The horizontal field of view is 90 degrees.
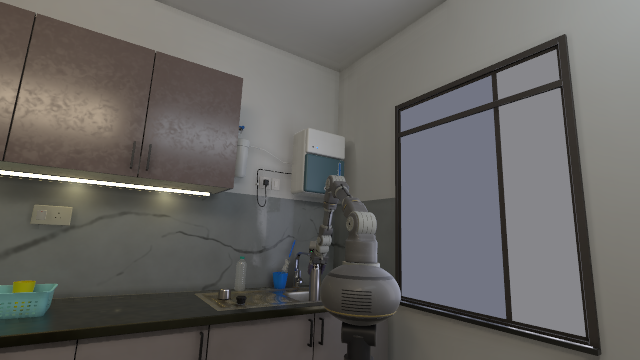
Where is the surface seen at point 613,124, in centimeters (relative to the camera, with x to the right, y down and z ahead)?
(106.9, -20.2, 116.3)

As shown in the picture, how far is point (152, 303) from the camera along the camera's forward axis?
1.519 metres

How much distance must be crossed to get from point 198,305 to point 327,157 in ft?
4.103

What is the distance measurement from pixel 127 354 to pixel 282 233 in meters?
1.182

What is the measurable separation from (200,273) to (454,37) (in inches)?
79.03

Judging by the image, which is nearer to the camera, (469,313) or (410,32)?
(469,313)

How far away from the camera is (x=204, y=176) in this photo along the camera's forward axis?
1.673 m

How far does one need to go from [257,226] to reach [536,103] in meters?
1.688

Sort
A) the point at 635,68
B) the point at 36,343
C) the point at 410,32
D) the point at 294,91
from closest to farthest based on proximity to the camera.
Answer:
the point at 36,343
the point at 635,68
the point at 410,32
the point at 294,91

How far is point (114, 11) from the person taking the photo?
1.839 m

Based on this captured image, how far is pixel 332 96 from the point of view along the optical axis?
2.660m

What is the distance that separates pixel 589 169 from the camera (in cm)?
120.4

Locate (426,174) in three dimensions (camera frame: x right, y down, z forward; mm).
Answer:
(612, -32, 1833)

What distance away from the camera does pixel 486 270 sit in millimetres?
1477

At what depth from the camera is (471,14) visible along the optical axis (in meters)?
1.722

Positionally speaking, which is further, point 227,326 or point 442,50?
point 442,50

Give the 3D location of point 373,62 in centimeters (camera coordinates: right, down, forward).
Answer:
(39.7, -87.2, 236.9)

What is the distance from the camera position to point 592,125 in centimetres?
121.4

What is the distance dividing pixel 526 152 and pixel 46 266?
2.286m

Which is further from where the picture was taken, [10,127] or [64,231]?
[64,231]

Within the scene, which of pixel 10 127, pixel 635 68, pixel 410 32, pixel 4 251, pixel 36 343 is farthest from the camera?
pixel 410 32

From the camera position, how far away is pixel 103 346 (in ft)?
3.762

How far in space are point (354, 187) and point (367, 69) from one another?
0.900 metres
